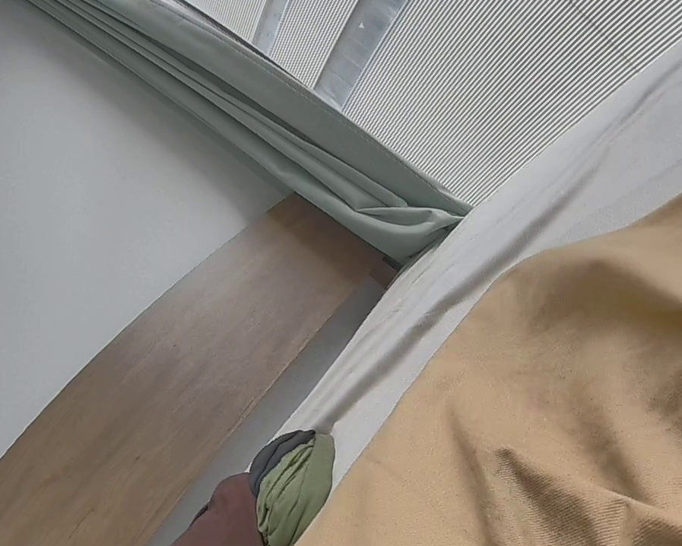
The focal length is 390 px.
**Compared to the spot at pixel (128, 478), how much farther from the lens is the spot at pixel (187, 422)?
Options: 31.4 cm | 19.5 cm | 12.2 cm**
12.2 cm

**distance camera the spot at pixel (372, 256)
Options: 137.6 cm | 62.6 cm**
137.6 cm

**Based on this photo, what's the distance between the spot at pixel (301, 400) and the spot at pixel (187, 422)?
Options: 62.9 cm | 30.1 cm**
30.1 cm

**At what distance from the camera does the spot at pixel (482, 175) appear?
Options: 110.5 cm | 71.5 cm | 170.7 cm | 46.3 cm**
110.5 cm

